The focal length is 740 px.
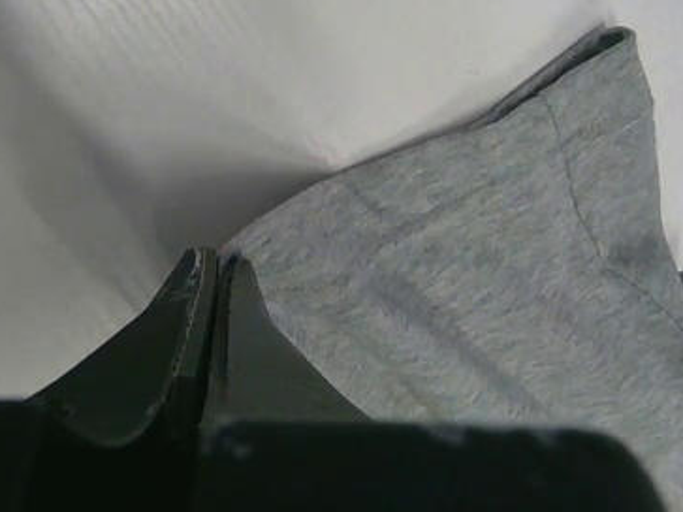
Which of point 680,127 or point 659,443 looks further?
point 659,443

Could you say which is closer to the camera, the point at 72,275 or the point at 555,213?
the point at 72,275

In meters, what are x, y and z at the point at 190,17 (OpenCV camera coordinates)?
(-0.033, -0.053, 0.158)

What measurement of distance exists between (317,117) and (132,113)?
47 mm

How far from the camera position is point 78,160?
0.161 m

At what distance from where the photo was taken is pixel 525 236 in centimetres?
23.5

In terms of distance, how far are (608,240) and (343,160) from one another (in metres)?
0.104

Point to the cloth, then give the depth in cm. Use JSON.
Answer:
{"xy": [529, 275], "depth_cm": 24.4}

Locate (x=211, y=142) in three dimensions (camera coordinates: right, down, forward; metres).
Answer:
(-0.031, -0.027, 0.175)

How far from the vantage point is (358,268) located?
0.213 meters

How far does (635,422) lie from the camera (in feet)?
1.006

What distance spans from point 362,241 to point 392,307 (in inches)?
1.07

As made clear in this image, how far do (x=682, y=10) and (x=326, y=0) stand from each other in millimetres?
117

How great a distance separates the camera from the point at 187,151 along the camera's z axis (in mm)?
173

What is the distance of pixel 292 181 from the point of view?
0.627 feet

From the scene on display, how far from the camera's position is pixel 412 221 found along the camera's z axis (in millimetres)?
214

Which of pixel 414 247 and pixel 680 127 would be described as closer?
pixel 414 247

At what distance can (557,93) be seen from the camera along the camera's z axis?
21.1 cm
